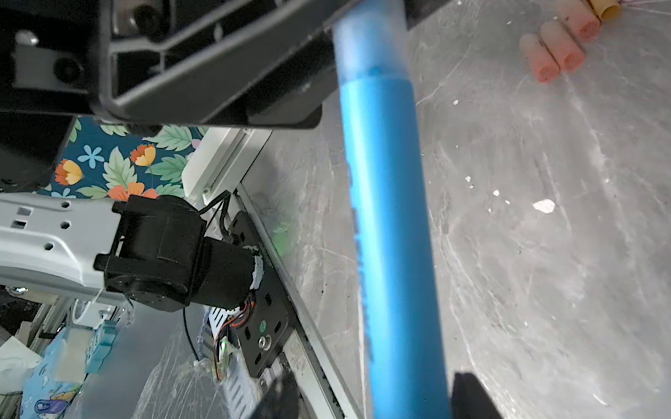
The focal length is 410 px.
Q: please estimate depth for the pale cap at x=369, y=26
A: Along the camera's viewing axis, the pale cap at x=369, y=26 is 7.5 cm out.
Q: Distance between the pale cap at x=369, y=26 and the spot at x=395, y=280 please
A: The vector from the pale cap at x=369, y=26 to the spot at x=395, y=280 has a length of 4.4 cm.
Q: What's the straight distance from the barrel at x=392, y=216 over to the spot at x=196, y=272?
A: The segment joining the barrel at x=392, y=216 and the spot at x=196, y=272 has a length of 38.7 cm.
Q: Now find how far the spot at x=411, y=407 is from the spot at x=191, y=405.
A: In the real scene, the spot at x=191, y=405 and the spot at x=411, y=407 are separated by 48.8 cm, point to point.
Q: In terms of distance to the camera, which is greater: the spot at x=411, y=407 or the spot at x=191, y=405?
A: In terms of distance to the camera, between the spot at x=411, y=407 and the spot at x=191, y=405 the larger belongs to the spot at x=191, y=405.
